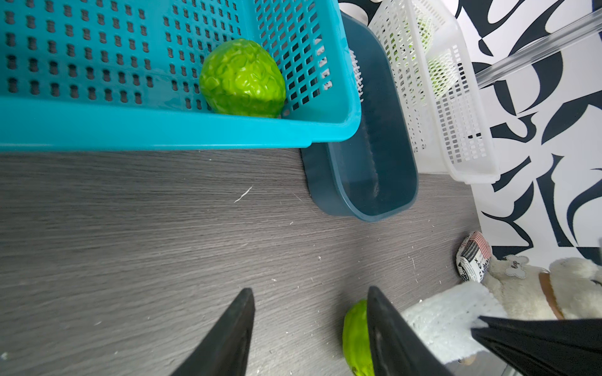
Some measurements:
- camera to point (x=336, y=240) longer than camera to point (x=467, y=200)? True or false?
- false
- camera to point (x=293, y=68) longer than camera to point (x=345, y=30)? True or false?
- false
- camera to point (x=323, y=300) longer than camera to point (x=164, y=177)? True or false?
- true
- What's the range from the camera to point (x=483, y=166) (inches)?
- about 16.7 in
